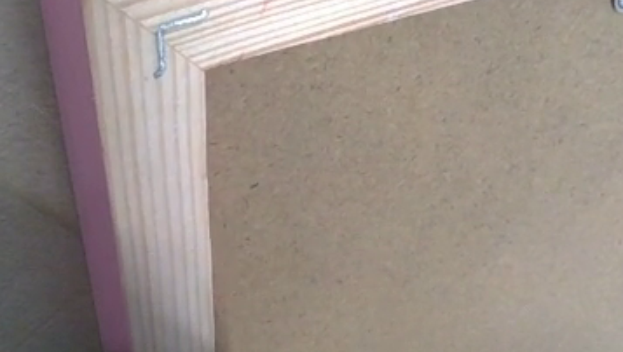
- I'm trying to figure out if the spot at x=580, y=39 or the board near x=503, y=232 is closer to the camera. Which?
- Going with the spot at x=580, y=39.
- What's the depth of the spot at x=140, y=257 in this frame?
- Maybe 4.4 in.
- Does the spot at x=297, y=91 lie farther from the camera than the spot at x=522, y=257? Yes or no?
- no
- How much depth separates the spot at x=280, y=148 from the spot at x=606, y=27?
- The spot at x=606, y=27 is farther by 1.2 in.
- Checking: how far is the spot at x=297, y=91 from the spot at x=606, y=27?
- My estimate is 2.7 in.
- What is the Euclidean distance between the board near x=503, y=232 and the spot at x=280, y=148?
- It comes to 2.9 in.
- Looking at this photo, what's the depth of the spot at x=100, y=236?
- The camera is 4.5 in from the spot at x=100, y=236.
